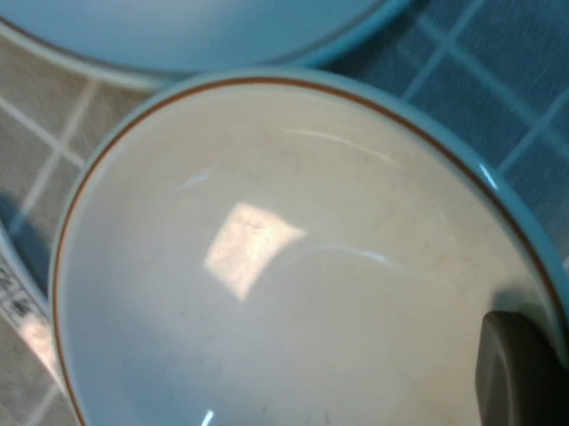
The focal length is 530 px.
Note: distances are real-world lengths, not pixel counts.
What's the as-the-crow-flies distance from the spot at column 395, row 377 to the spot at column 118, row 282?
0.075 m.
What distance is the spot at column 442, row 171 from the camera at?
0.104 m.
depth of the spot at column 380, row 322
0.129 m.
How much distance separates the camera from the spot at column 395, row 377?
0.129 m.
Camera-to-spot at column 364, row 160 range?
0.113 m.
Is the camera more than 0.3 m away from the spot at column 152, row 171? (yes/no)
No.
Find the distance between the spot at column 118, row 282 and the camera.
0.143 m.
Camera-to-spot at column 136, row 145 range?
0.126 m.
